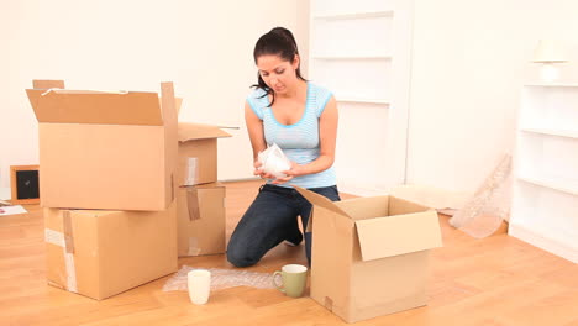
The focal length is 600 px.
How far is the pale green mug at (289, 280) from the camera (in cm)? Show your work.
Opposite edges: (272, 280), (307, 280)
Actual span: about 11.9 cm
Span in pixels = 307 - 272 = 35 px
Distance = focal length * actual span / span in pixels = 600 * 11.9 / 35 = 204.0 cm
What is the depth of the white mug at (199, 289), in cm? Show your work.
Opposite edges: (199, 268), (199, 305)
Actual span: about 11.8 cm
Span in pixels = 305 - 268 = 37 px
Distance = focal length * actual span / span in pixels = 600 * 11.8 / 37 = 191.4 cm
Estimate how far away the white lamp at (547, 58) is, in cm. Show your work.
Opposite edges: (549, 39), (549, 82)
Actual span: about 20.3 cm
Span in pixels = 82 - 39 = 43 px
Distance = focal length * actual span / span in pixels = 600 * 20.3 / 43 = 283.3 cm
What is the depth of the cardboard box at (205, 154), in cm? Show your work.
Opposite edges: (202, 124), (202, 184)
Actual span: about 24.8 cm
Span in pixels = 184 - 124 = 60 px
Distance = focal length * actual span / span in pixels = 600 * 24.8 / 60 = 248.0 cm
